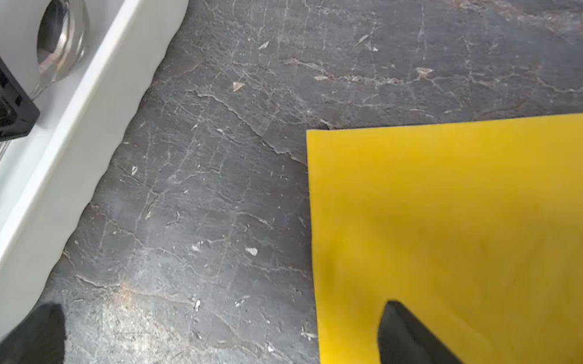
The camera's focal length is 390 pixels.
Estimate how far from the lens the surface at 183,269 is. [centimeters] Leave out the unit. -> 19
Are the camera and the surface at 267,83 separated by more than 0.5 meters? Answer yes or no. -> No.
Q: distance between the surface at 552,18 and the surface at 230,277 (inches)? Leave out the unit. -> 7
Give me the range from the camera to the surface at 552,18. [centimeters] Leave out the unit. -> 19
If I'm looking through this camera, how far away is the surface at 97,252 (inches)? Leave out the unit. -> 8
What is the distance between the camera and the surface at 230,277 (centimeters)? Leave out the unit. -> 19
